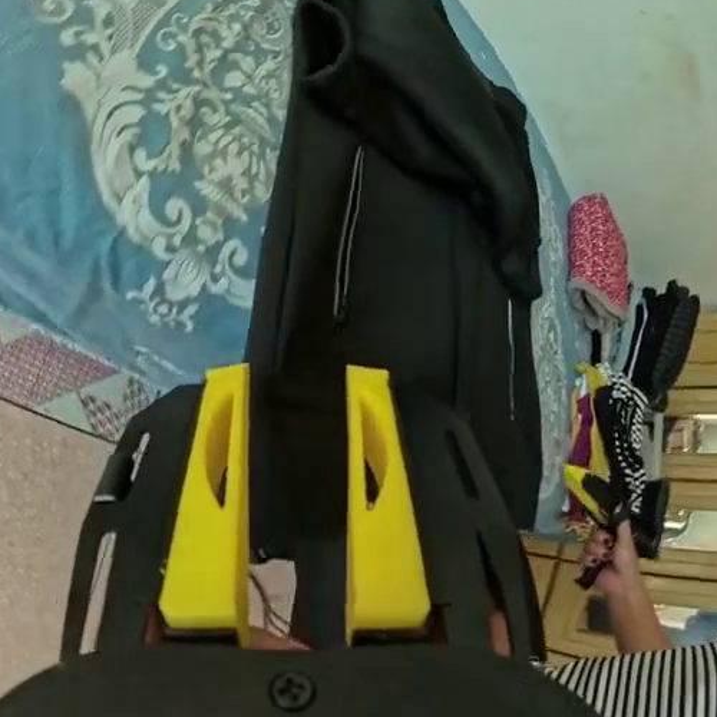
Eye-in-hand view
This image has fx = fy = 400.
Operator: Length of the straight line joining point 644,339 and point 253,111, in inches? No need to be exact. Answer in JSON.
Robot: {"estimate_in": 66}
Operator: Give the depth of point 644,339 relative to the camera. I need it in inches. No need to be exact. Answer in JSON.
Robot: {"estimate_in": 56}
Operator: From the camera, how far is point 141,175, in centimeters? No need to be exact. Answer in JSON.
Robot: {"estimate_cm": 25}
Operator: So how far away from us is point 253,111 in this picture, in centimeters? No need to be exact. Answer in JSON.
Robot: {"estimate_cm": 34}
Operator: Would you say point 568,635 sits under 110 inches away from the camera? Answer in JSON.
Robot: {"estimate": true}
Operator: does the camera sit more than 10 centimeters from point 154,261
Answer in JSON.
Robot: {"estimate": true}
